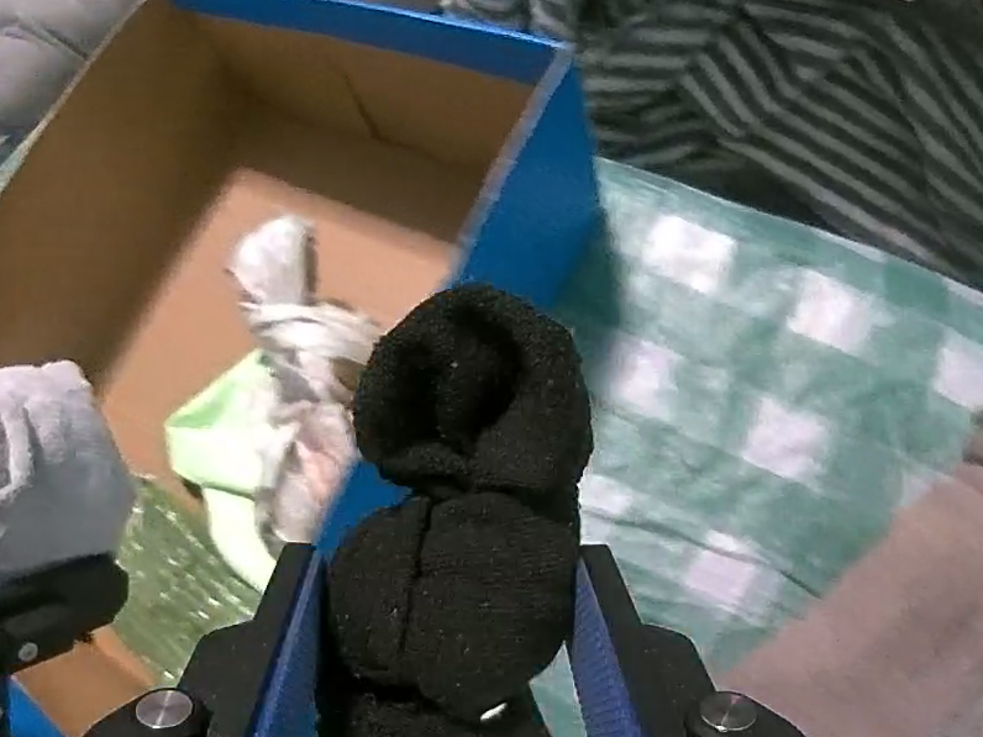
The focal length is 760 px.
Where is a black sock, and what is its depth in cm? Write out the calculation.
Position in the image: (463, 493)
Endpoints: (345, 540), (575, 567)
Size in the image = √((575 - 345)² + (567 - 540)²) = 232 px
Physical size ≈ 3.6 cm
Depth = focal length × physical size / size in the image = 760 × 3.6 / 232 = 11.8 cm
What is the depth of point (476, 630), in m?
0.103
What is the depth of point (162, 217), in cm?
39.5
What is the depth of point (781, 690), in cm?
22.1
